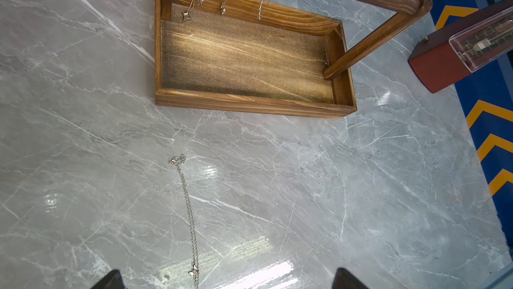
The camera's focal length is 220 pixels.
I'm trying to aim at the jewelry display stand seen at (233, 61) — tell me the sideways and up/down shift. In meters, please. A rough figure will do.
Answer:
Right: 0.01 m, up: 0.06 m
How far does the hand have to reach forward to get level with the jewelry display stand? In meters, please. A rough figure will do.
Answer:
0.28 m
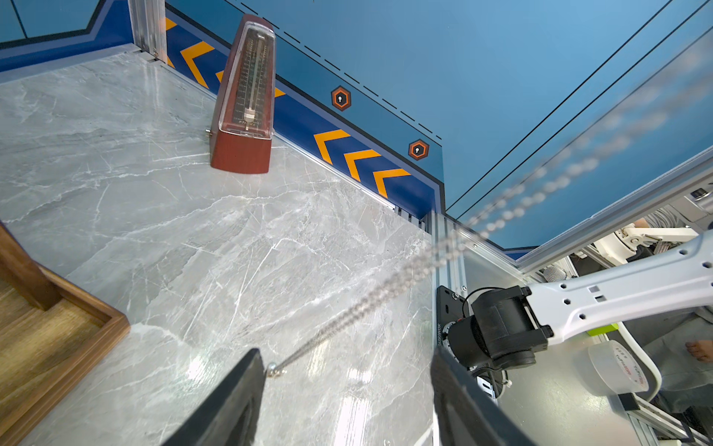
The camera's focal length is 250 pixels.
How far does the hand have to reach forward to get level with the brown jewelry display stand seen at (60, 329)? In meters, please. A rough figure will do.
Answer:
0.10 m
